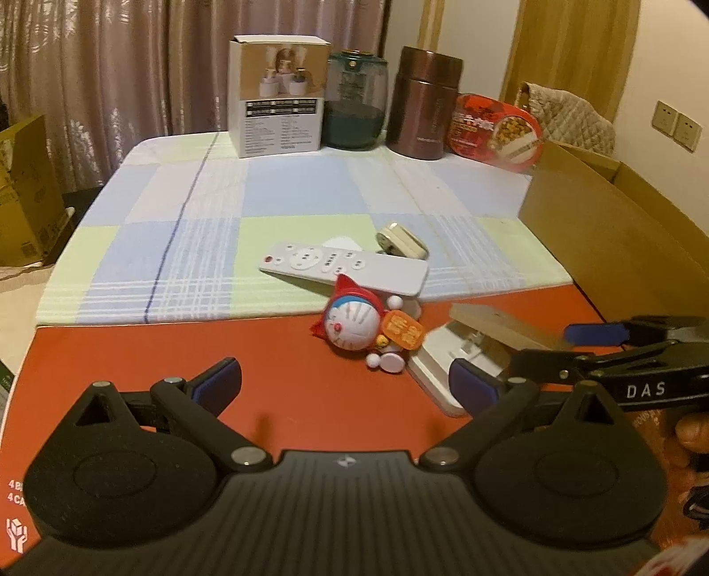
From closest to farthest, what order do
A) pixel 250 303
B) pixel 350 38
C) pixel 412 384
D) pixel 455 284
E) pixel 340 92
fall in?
pixel 412 384 < pixel 250 303 < pixel 455 284 < pixel 340 92 < pixel 350 38

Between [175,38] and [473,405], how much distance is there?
4.567 ft

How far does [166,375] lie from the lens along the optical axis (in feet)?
0.671

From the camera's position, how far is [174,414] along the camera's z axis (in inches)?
2.90

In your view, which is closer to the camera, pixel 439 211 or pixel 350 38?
pixel 439 211

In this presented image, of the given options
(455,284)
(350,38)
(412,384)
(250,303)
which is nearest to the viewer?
(412,384)

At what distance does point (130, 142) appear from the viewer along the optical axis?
114.2cm

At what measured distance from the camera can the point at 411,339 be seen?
8.63 inches

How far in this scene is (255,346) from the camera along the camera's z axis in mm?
235

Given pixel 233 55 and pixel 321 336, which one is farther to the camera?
pixel 233 55

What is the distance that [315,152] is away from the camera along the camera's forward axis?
0.506 m

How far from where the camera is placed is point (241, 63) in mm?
363

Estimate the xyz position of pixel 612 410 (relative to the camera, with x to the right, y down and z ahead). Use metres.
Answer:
(0.073, 0.035, 0.064)

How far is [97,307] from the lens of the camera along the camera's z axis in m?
0.232

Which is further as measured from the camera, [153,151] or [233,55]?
[153,151]

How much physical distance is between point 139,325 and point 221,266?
9.4 cm

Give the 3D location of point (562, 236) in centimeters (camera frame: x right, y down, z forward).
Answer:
(27.2, -5.7, 35.2)

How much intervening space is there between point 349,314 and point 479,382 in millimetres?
121

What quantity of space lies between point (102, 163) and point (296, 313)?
5.007 feet

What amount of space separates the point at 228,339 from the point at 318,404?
85 millimetres

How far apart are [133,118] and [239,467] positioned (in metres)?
1.543

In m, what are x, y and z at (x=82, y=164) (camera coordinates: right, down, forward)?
(-1.239, -0.551, 1.110)

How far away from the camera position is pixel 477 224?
1.318ft
